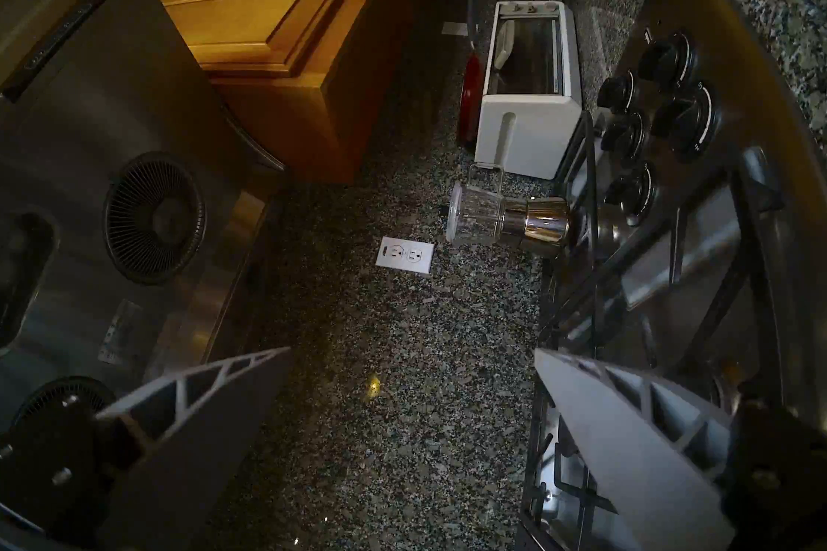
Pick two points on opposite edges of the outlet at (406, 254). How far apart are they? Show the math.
True size: about 11.1 cm
Edges: (379, 250), (430, 259)
Size in the image = sqrt((430 - 379)^2 + (259 - 250)^2) = 52 px
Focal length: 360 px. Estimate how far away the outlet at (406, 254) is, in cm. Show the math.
Depth = focal length * true size / size in the image = 360 * 11.1 / 52 = 76.8 cm
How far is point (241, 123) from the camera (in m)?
0.72
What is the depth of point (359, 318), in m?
0.70
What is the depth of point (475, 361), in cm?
65.4
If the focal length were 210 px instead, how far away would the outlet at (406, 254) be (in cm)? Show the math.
Depth = focal length * true size / size in the image = 210 * 11.1 / 52 = 44.8 cm
